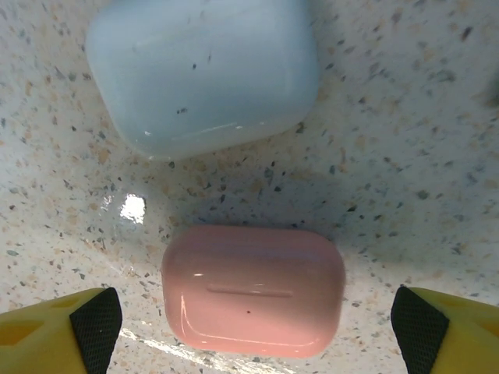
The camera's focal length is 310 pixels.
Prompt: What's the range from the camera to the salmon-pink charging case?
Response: The salmon-pink charging case lies at roughly 3.7 inches from the camera.

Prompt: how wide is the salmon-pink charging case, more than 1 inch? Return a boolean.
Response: true

